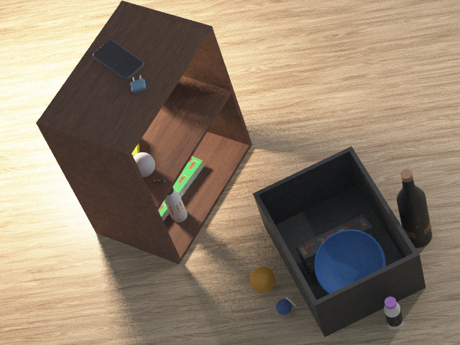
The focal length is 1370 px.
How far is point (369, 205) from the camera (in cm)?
381.1
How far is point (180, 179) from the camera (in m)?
3.96
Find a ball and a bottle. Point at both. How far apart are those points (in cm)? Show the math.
Ball: pixel (283, 307), depth ~ 364.2 cm
Bottle: pixel (414, 211), depth ~ 356.0 cm
Difference in the image plane ~ 42.4 cm
Depth difference = 364.2 - 356.0 = 8.2 cm
Total distance = sqrt(difference in the image plane**2 + depth difference**2) = sqrt(42.4**2 + 8.2**2) = 43.2 cm
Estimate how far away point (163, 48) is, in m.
3.59
